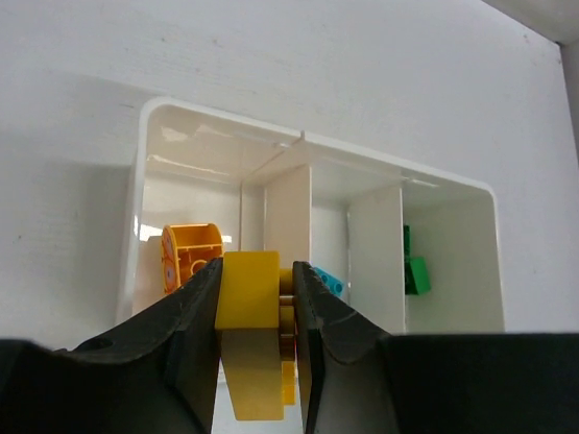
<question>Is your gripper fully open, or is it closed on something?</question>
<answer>It is closed on an object.</answer>
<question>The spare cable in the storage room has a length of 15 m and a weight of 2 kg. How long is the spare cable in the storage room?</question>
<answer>15 m</answer>
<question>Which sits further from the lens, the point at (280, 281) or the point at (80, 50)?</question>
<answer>the point at (80, 50)</answer>
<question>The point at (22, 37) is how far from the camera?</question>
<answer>26 centimeters</answer>
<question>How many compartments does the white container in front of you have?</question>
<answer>It has three compartments.</answer>
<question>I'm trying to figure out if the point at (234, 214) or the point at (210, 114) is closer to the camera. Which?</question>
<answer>the point at (210, 114)</answer>
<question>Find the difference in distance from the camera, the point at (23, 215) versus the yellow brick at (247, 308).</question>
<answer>12 centimeters</answer>
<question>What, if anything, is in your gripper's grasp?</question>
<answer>A yellow-orange block is held between the gripper's fingers.</answer>
